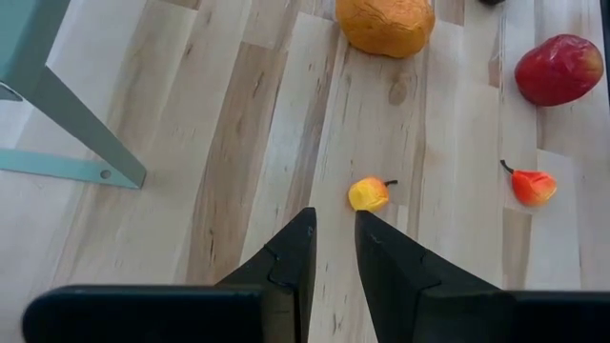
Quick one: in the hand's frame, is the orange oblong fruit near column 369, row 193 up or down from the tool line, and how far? For the arm to point straight at the orange oblong fruit near column 369, row 193, its up/down shift in the tool frame is 42 mm down.
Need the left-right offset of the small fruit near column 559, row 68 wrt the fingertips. Roughly 221 mm right for the small fruit near column 559, row 68.
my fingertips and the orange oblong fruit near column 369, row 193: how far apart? 140 mm, roughly.
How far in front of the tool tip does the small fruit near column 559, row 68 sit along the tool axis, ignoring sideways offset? About 201 mm along the axis.
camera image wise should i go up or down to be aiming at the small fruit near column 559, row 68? Up in the wrist-cam view.
